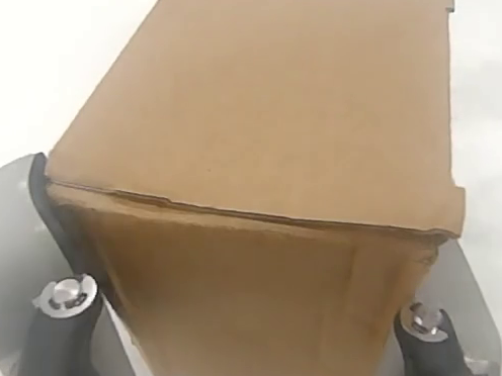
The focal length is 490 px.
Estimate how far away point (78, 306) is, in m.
0.086
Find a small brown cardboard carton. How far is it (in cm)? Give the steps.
Location: (253, 176)
Edges: (52, 199), (459, 189)
Apparent span = √((459 - 52)² + (199 - 189)²) = 407 px
True span ≈ 7.7 cm
Depth = focal length × true span / apparent span = 490 × 7.7 / 407 = 9.3 cm
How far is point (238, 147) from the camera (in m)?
0.098
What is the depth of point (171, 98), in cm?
11.2
